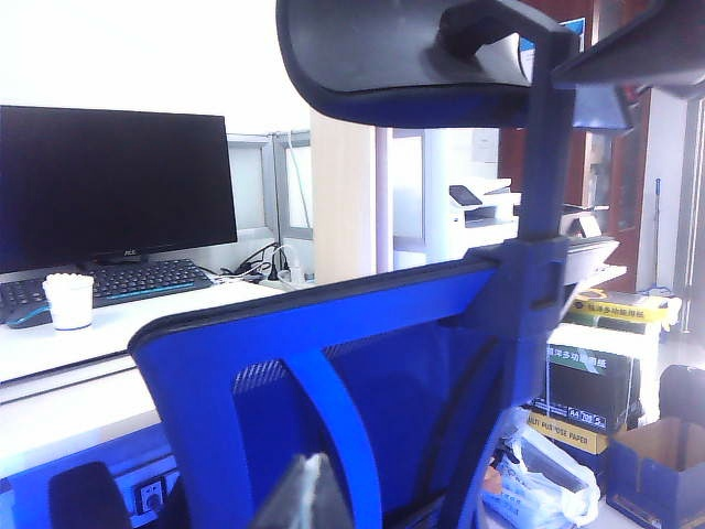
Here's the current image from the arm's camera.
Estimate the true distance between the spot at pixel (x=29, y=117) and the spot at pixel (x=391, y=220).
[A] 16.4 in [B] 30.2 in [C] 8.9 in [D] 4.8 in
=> B
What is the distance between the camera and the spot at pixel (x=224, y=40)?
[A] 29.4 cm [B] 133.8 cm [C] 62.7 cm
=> B
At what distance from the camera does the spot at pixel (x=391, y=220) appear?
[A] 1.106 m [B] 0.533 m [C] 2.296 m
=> A
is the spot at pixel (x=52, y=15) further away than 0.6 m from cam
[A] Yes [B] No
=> A
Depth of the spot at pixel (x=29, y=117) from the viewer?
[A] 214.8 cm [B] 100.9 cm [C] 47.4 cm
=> B
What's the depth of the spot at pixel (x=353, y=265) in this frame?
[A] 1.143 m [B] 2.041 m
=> A
